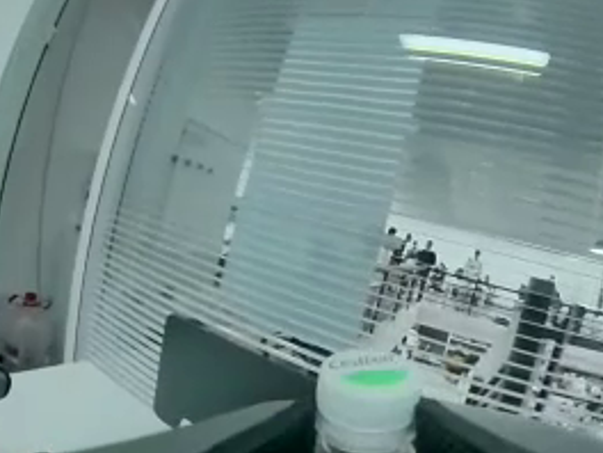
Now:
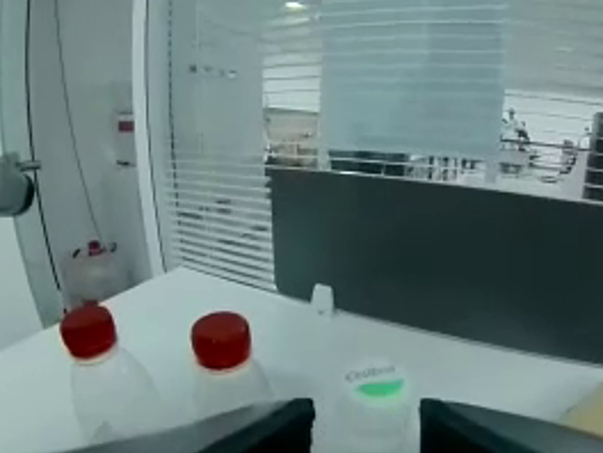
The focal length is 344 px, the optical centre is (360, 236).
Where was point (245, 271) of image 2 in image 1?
[137, 384]
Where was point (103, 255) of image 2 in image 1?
[36, 308]
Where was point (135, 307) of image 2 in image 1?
[35, 390]
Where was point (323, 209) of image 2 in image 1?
[199, 359]
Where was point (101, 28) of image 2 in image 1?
[100, 101]
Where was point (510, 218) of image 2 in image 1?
hidden
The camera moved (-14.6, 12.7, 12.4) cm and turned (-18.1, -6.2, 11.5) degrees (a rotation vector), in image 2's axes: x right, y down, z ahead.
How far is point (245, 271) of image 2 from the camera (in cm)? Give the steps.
Match in image 1: (137, 384)
Lens distortion: too large to triangulate
Depth: about 73.7 cm
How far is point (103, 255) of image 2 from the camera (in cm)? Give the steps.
Match in image 1: (36, 308)
Lens distortion: too large to triangulate
Depth: about 161.7 cm
